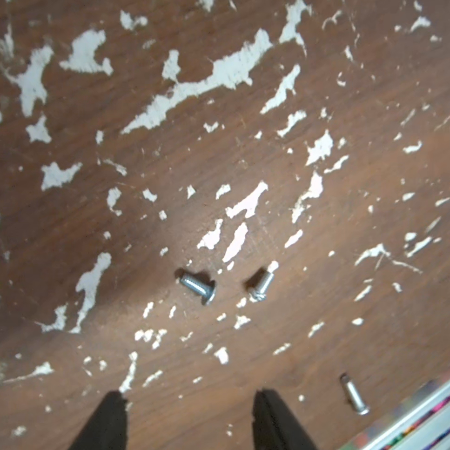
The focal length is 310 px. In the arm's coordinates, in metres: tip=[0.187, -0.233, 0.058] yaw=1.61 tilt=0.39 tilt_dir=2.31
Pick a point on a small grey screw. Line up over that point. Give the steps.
Small grey screw: at (204, 290)
Where the gripper would land: (153, 326)
Error right in the image ≈ 0.023 m
Error up in the image ≈ 0.016 m
Image right, in the arm's axes = (cos(yaw), sin(yaw)) = (cos(1.61), sin(1.61)) = (-0.039, 0.999)
Image up, in the arm's axes = (-sin(yaw), cos(yaw)) = (-0.999, -0.039)
Move = error right × image right + error up × image up = 0.023 × (-0.039, 0.999) + 0.016 × (-0.999, -0.039) = (-0.017, 0.022) m
Goal = tip + move = (0.187, -0.233) + (-0.017, 0.022) = (0.170, -0.211) m
Length of the move = √((-0.017)² + 0.022²) = 0.028 m
Already lined up (within 0.02 m)? 0.028 ≥ 0.02, so no
